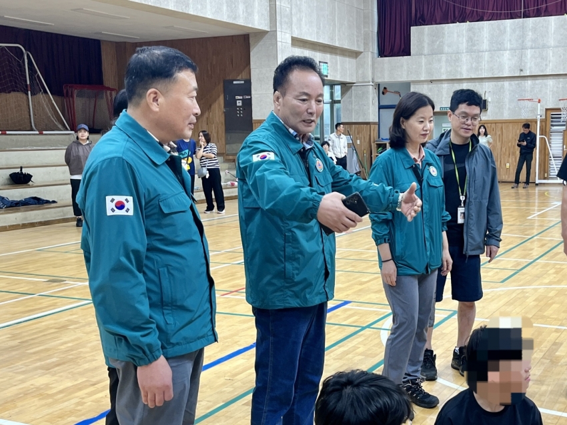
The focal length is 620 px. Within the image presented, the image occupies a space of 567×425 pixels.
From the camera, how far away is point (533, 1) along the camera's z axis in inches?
719

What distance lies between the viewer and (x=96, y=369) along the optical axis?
4121 millimetres

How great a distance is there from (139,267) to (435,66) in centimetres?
1908

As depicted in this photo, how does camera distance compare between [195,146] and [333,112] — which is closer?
[195,146]

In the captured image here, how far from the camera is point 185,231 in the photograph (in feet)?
6.17

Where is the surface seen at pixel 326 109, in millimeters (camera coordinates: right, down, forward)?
(1508, -3624, 21734)

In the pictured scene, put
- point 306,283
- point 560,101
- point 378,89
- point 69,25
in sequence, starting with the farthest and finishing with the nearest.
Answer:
point 378,89
point 560,101
point 69,25
point 306,283

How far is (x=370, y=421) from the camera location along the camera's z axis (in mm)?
1468

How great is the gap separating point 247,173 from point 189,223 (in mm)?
425

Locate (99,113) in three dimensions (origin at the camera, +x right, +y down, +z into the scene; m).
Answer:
(-5.17, -2.80, 17.45)

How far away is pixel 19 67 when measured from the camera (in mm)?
15945

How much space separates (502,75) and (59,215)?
43.6 feet

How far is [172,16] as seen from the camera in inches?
535

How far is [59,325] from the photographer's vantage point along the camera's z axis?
17.0ft

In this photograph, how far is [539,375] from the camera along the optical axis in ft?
12.3

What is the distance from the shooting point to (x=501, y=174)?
19.1 metres

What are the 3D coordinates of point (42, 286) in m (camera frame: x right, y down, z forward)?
(-2.58, 0.79, 6.62)

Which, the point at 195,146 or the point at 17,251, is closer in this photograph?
the point at 17,251

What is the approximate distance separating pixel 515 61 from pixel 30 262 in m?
15.3

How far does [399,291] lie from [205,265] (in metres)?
1.41

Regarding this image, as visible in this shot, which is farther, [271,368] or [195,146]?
[195,146]

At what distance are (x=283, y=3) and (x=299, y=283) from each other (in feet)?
47.5

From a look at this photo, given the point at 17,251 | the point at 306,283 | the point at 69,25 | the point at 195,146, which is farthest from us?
the point at 69,25
